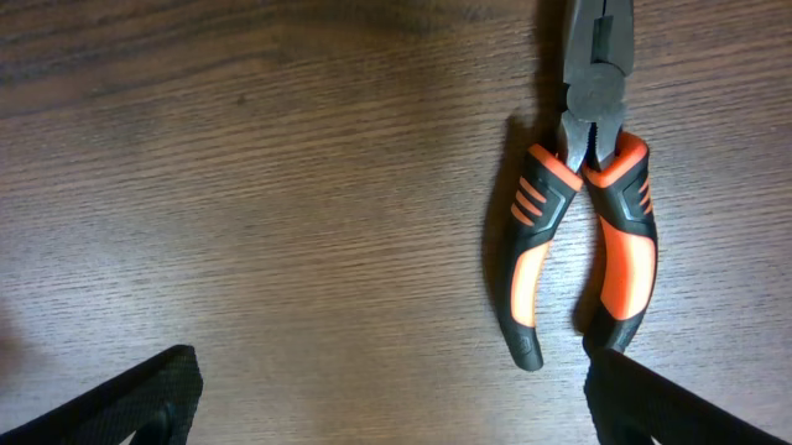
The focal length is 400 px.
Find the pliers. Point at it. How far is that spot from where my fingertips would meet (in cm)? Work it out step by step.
Where the fingertips would meet: at (391, 368), depth ≈ 9.5 cm
Pliers: at (600, 148), depth ≈ 11.8 cm
Forward = object depth − fingertip depth = 11.8 − 9.5 = 2.3 cm
Right of the fingertips ≈ 6.2 cm
Down from the fingertips ≈ -5.6 cm
Distance = √(forward² + right² + down²) = √(2.3² + 6.2² + (-5.6)²) = 8.7 cm
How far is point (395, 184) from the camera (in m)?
0.14
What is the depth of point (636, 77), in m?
0.12
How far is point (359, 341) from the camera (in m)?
0.18
